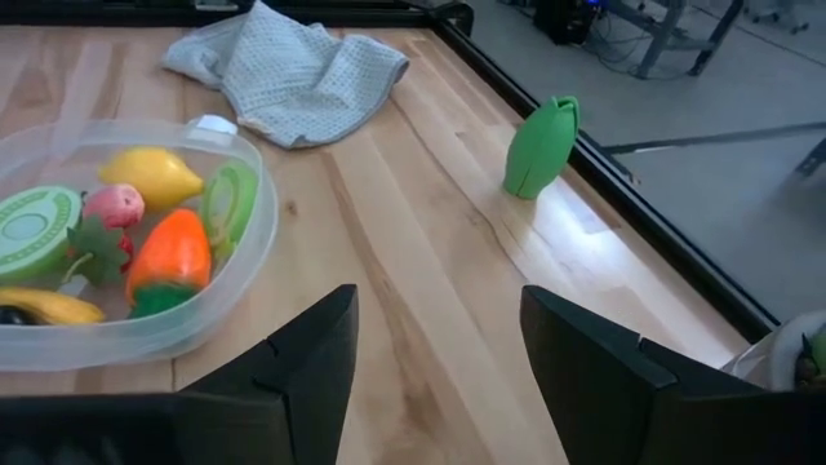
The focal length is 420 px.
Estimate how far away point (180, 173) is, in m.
0.286
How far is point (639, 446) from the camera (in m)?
0.063
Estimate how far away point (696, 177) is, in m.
2.233
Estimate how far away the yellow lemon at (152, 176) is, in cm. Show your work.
Real size ≈ 3.6 cm
Edge pixels: (141, 195), (168, 150)
Apparent size = √((168 − 141)² + (195 − 150)²) = 52 px
Depth = focal length × real size / apparent size = 420 × 3.6 / 52 = 29.1 cm
